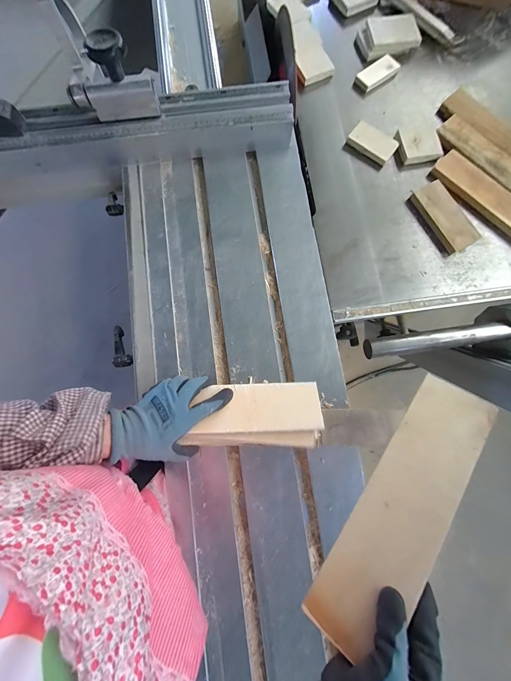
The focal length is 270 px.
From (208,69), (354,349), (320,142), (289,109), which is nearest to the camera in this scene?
(289,109)

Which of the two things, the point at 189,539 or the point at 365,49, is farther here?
the point at 365,49

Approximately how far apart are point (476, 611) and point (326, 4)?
6.860 feet

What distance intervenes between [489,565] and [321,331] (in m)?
1.62

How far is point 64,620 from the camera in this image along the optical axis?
0.15 meters

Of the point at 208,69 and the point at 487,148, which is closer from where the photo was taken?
the point at 487,148

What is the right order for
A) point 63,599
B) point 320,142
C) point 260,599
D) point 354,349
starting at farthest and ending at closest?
point 354,349 > point 320,142 > point 260,599 > point 63,599

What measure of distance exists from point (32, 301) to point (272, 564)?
152.2 centimetres

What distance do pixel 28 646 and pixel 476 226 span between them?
763 mm

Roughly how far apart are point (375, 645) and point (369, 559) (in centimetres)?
6.0

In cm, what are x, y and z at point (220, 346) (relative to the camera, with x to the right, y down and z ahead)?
(-6.2, 1.0, 47.7)

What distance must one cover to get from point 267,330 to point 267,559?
14.13 inches

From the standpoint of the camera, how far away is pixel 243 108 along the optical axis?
0.48 m

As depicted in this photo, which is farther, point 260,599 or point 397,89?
point 397,89

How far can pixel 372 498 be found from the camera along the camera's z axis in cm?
30.4

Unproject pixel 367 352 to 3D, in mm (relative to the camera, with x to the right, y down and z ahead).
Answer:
(219, 24, 519)

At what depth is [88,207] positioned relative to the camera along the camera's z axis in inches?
49.71

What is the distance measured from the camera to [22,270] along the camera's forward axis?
128.3cm

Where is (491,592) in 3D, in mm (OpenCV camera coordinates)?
(1005, 1071, 1130)

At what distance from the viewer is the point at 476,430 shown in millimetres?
308

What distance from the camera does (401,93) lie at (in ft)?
1.87

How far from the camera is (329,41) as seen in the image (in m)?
0.59

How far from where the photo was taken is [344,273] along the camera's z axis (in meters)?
0.49
